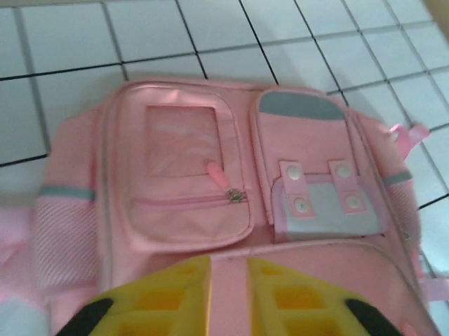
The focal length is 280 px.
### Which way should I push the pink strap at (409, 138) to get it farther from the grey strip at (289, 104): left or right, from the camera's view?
right

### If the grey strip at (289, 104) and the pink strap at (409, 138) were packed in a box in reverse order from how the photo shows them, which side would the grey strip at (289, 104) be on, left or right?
right

